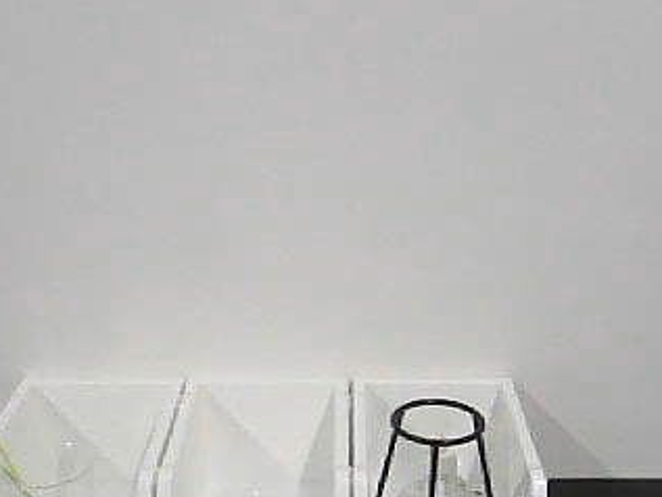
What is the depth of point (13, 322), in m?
0.964
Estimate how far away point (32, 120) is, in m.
0.894
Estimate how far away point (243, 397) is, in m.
0.988
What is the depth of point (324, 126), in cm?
89.3
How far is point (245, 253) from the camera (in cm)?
93.9
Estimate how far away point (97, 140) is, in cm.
89.4
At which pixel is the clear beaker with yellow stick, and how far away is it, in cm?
(59, 495), 99.4 cm
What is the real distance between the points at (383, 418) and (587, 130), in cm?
32.3
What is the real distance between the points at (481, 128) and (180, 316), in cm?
32.3
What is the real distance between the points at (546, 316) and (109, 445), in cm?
43.9
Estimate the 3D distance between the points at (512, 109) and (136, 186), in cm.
33.6
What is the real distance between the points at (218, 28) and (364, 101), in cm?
13.6
